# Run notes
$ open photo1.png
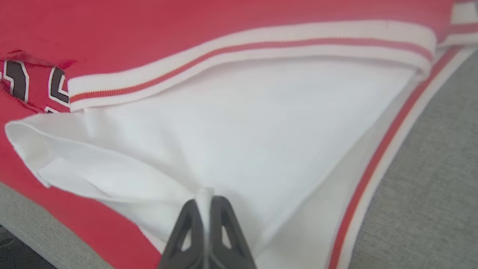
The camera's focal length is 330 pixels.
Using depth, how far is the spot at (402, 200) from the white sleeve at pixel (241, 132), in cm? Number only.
7.3

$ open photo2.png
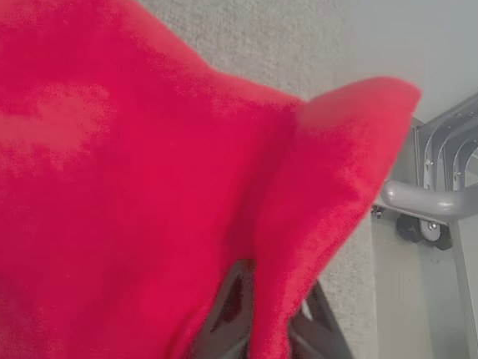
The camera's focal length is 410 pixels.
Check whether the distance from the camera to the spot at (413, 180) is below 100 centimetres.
yes

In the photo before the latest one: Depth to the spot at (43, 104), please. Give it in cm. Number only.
18.9

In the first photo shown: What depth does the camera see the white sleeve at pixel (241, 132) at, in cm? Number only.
15.1

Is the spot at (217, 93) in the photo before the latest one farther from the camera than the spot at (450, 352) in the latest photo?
no

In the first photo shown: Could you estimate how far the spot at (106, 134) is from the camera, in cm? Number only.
16.0

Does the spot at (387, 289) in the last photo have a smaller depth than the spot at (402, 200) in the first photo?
no

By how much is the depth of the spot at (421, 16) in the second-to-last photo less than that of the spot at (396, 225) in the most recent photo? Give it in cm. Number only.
50.0

